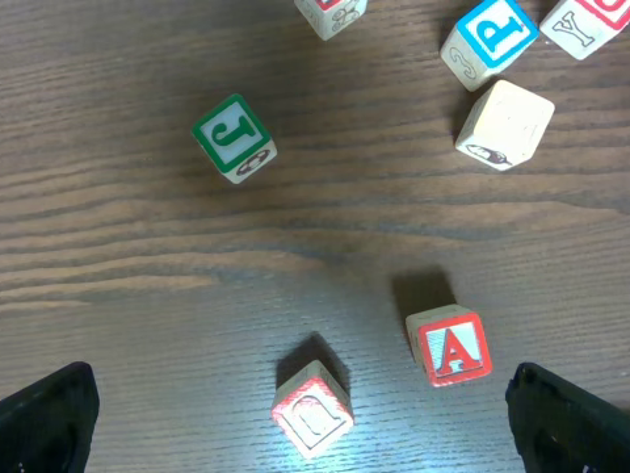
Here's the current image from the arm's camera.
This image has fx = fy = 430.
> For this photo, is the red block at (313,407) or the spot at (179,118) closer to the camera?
red block at (313,407)
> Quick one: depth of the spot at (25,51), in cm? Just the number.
23.8
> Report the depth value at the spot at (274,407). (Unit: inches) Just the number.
7.9
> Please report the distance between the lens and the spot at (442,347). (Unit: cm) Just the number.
20.1
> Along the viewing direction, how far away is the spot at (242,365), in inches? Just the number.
9.1
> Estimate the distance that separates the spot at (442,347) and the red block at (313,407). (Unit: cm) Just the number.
6.7
